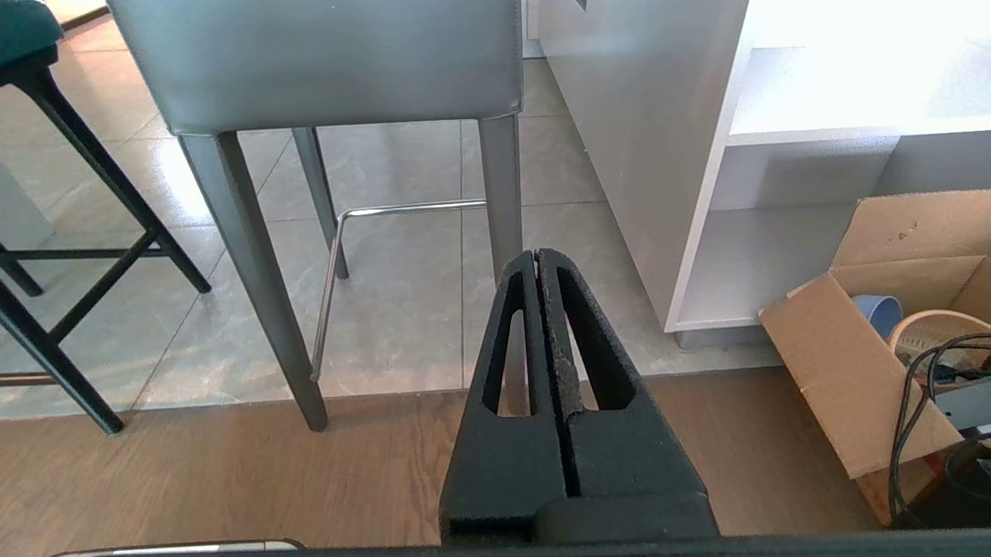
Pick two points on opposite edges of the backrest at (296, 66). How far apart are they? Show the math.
True span: about 38.5 cm
Edges: (138, 66), (521, 66)
Span in pixels = 521 - 138 = 383 px
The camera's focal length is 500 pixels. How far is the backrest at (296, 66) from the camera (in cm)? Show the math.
Distance from the camera = focal length * true span / span in pixels = 500 * 38.5 / 383 = 50.3 cm
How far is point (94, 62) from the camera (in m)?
2.589
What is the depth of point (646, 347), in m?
0.978
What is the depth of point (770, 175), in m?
1.074
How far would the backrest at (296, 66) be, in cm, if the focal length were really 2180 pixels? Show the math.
Distance from the camera = focal length * true span / span in pixels = 2180 * 38.5 / 383 = 219.1 cm
